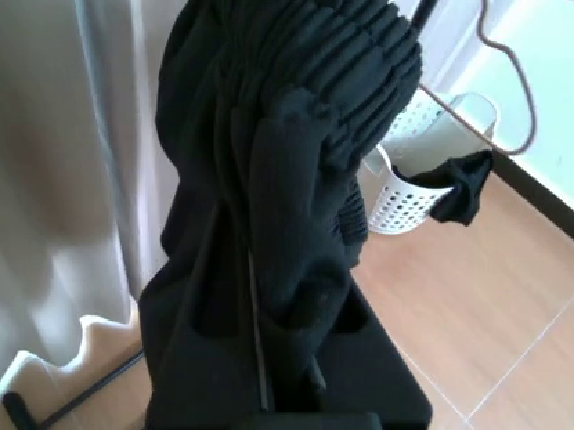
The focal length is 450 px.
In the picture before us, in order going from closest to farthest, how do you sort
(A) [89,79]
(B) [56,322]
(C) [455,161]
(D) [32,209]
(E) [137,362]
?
(A) [89,79]
(D) [32,209]
(B) [56,322]
(E) [137,362]
(C) [455,161]

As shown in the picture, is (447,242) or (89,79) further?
(447,242)

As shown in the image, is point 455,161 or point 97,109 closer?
point 97,109

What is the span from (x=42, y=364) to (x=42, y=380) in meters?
0.041

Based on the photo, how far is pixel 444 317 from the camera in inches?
56.32

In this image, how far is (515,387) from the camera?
1360 mm

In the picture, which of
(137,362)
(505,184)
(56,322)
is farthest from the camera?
(505,184)

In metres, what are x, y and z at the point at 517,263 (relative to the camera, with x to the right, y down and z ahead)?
(0.751, 0.159, 1.600)

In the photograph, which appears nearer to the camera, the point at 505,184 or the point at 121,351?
the point at 121,351

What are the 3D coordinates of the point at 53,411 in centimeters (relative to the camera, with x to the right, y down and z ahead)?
(-57.8, 48.8, 105.2)

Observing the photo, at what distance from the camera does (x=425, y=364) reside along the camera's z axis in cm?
133.4

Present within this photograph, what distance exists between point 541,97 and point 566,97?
0.214 feet

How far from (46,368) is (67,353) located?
0.087m

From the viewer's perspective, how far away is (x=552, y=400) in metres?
1.363

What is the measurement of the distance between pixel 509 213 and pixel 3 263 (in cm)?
161.2

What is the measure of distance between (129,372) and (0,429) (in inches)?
12.85

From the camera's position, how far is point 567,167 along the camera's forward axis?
5.318 ft

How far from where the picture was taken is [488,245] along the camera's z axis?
63.53 inches

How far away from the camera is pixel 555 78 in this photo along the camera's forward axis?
150.8cm

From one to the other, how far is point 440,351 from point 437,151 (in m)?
0.636

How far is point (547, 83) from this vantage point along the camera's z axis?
1.533 metres

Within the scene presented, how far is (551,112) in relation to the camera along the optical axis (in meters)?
1.566

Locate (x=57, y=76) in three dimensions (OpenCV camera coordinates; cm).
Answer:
(-27.1, -16.4, 50.5)
